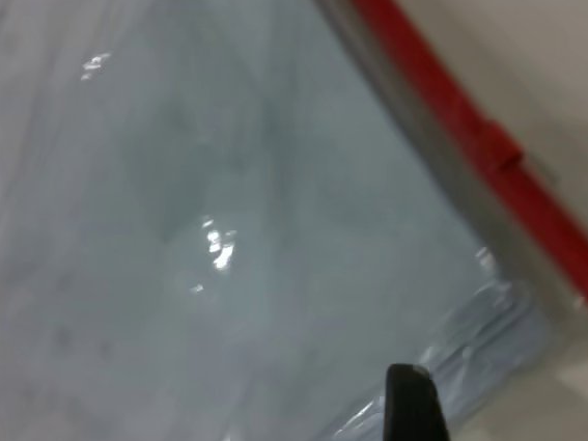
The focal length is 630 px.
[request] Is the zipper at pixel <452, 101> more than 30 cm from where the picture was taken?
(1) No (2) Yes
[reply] (1) No
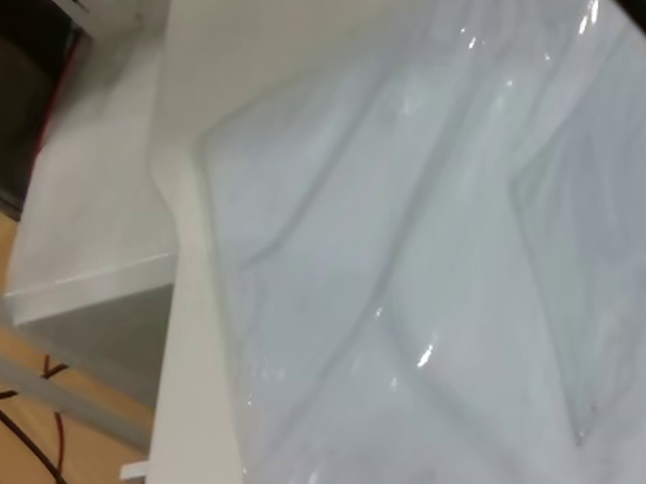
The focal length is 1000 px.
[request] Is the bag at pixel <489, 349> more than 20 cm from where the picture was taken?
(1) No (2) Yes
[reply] (2) Yes
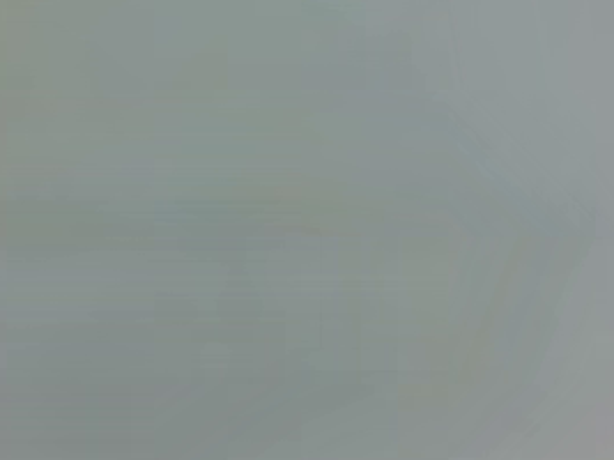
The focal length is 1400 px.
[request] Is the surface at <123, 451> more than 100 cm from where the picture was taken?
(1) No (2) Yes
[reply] (1) No
